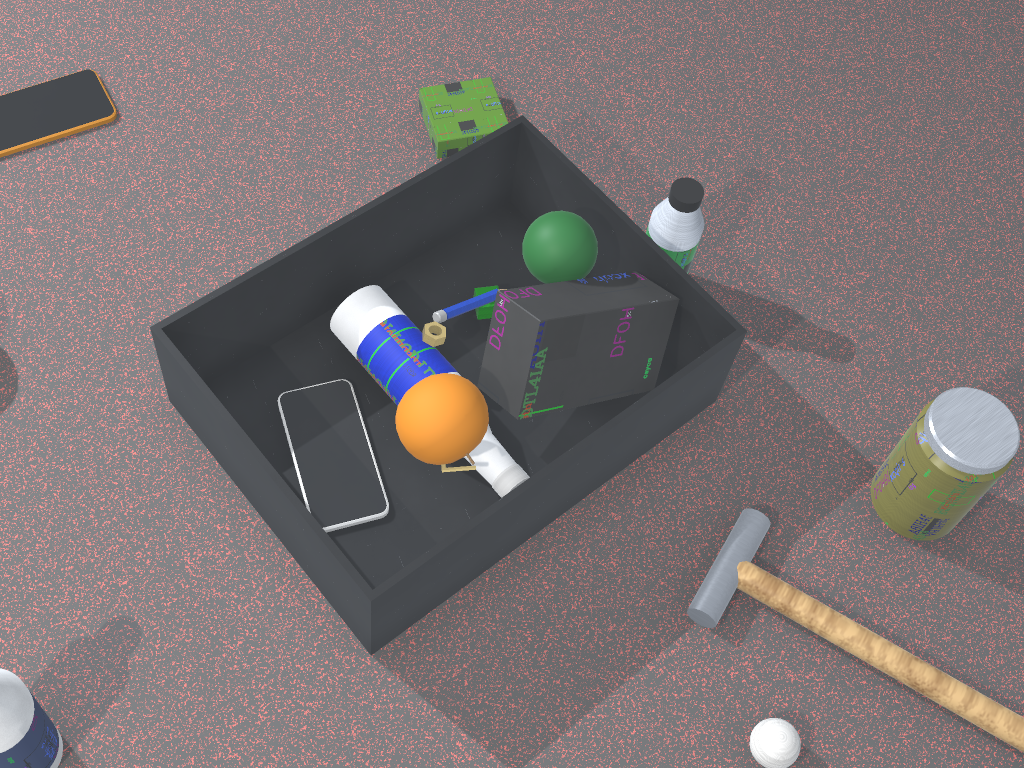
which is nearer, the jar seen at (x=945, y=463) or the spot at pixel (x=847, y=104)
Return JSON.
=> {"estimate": "jar seen at (x=945, y=463)"}
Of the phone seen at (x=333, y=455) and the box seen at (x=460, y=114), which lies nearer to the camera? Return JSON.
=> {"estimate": "phone"}
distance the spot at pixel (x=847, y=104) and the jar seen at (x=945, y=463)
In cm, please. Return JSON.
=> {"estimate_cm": 52.7}
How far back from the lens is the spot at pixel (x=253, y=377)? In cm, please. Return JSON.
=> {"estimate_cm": 117.8}
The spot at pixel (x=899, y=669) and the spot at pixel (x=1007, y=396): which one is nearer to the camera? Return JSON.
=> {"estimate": "spot at pixel (x=899, y=669)"}
